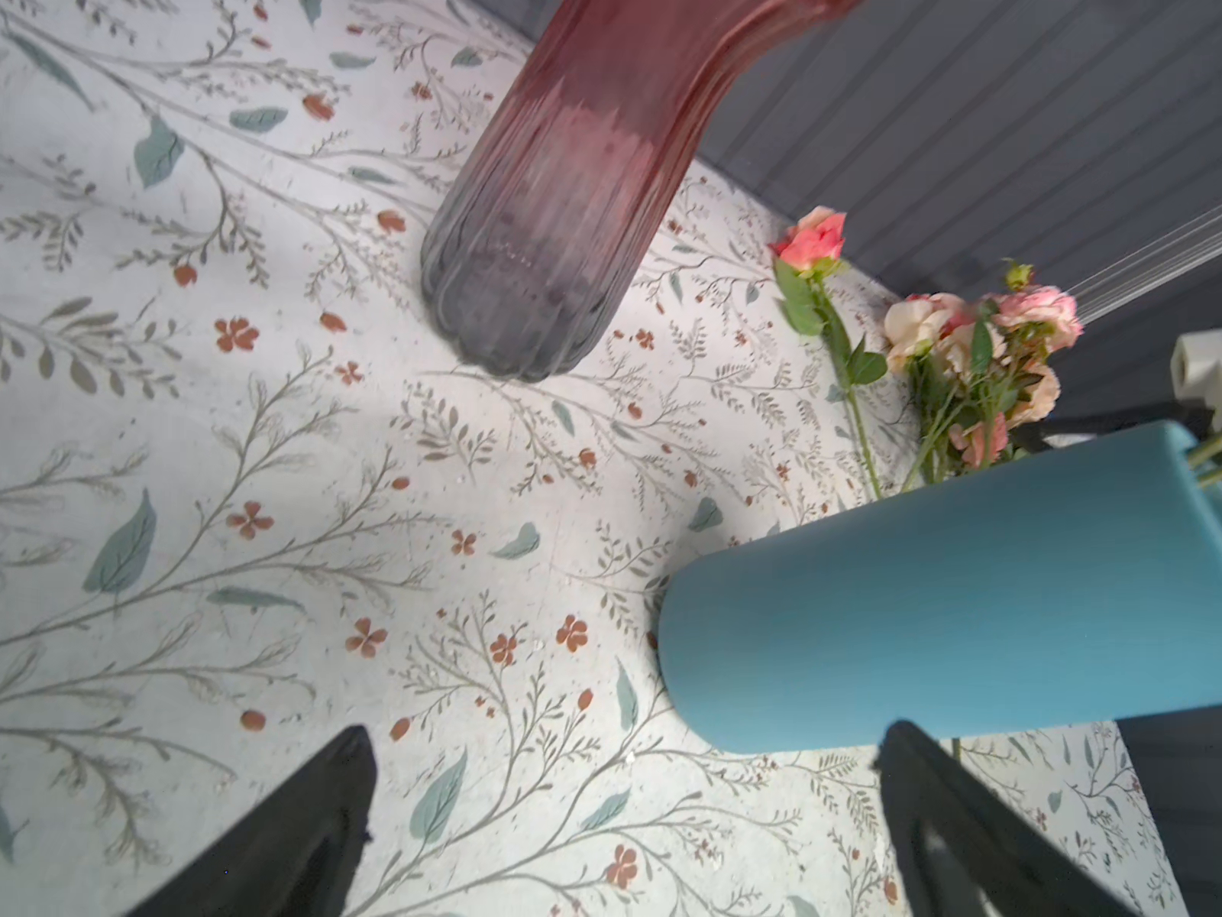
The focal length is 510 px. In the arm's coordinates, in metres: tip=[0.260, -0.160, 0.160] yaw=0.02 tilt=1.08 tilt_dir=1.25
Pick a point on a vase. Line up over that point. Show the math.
Vase: at (557, 202)
Where the gripper would land: (427, 759)
Error right in the image ≈ -0.010 m, after correcting for the viewing angle (in raw pixels, the point is right of the landing spot)
Error up in the image ≈ 0.181 m
Image right, in the arm's axes = (cos(yaw), sin(yaw)) = (cos(0.02), sin(0.02)) = (1.000, 0.020)
Image up, in the arm's axes = (-sin(yaw), cos(yaw)) = (-0.020, 1.000)
Move = error right · image right + error up · image up = -0.010 · (1.000, 0.020) + 0.181 · (-0.020, 1.000) = (-0.014, 0.181) m
Goal = tip + move = (0.260, -0.160) + (-0.014, 0.181) = (0.246, 0.021) m
Distance to move = √((-0.014)² + 0.181²) = 0.182 m
Lined up before moving (within 0.02 m)? 0.182 ≥ 0.02, so no
